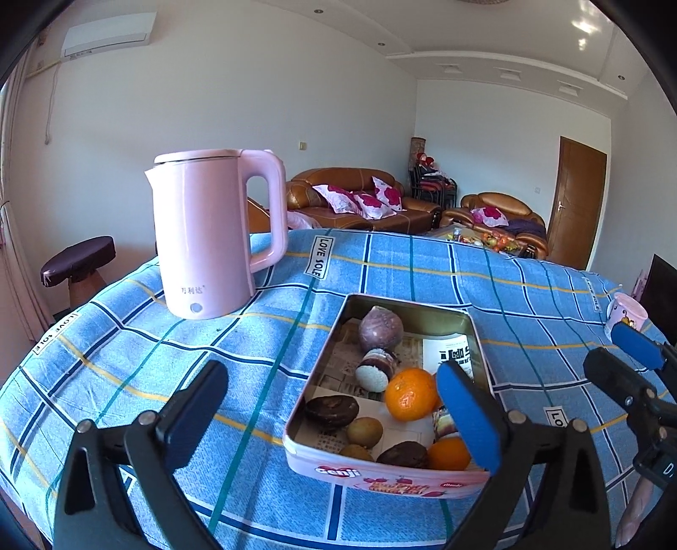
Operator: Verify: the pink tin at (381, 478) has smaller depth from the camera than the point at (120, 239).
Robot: yes
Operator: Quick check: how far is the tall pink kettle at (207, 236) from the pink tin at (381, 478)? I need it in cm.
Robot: 30.2 cm
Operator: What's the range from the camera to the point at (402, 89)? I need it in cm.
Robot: 323.5 cm
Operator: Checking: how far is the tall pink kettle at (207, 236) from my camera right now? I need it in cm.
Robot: 28.7 cm
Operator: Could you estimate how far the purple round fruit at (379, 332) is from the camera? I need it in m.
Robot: 0.249 m
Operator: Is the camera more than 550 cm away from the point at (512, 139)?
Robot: no
